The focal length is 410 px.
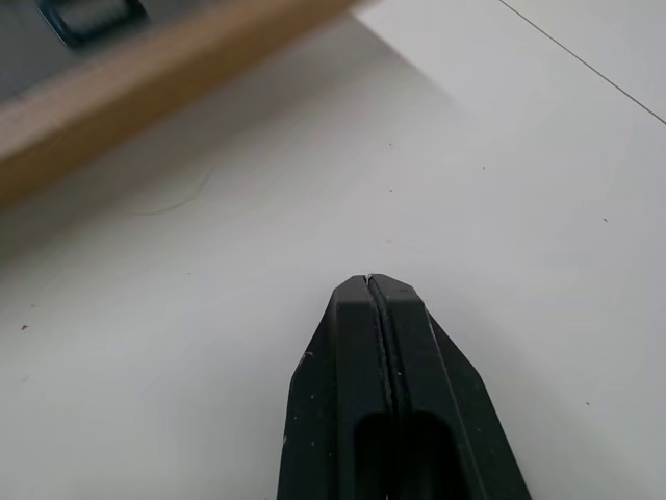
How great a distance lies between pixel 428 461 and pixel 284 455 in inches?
0.82

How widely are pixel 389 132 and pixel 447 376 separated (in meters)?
0.10

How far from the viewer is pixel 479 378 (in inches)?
2.61

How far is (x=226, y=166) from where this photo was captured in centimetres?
13.5

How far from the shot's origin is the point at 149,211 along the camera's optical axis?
0.13 meters

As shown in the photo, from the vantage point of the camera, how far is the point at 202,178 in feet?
0.44

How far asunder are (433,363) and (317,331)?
0.86 inches

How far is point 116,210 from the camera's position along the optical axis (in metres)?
0.13

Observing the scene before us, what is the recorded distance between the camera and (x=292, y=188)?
5.25 inches

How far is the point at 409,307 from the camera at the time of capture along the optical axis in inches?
2.84

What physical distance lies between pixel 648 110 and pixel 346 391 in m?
0.19

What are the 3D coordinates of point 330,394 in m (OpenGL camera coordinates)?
(0.000, -0.022, -0.062)

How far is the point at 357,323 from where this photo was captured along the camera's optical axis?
0.07 m

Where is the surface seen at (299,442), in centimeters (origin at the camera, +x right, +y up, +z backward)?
(-0.4, -2.7, -5.7)

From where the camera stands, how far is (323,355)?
69 millimetres

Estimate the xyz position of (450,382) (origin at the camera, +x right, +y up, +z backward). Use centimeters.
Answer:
(1.8, -2.0, -6.2)
